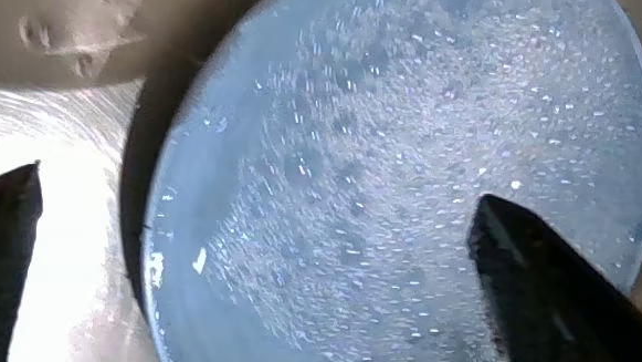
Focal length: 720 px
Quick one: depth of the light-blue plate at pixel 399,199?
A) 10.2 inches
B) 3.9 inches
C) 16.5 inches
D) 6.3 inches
A
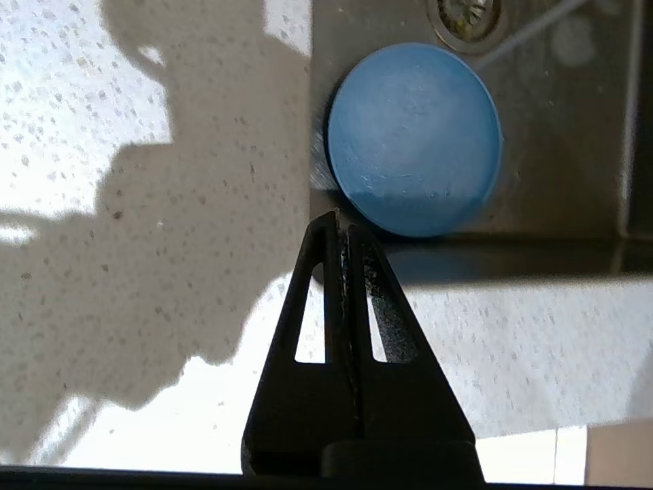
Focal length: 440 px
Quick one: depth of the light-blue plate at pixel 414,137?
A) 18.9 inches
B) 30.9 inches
A
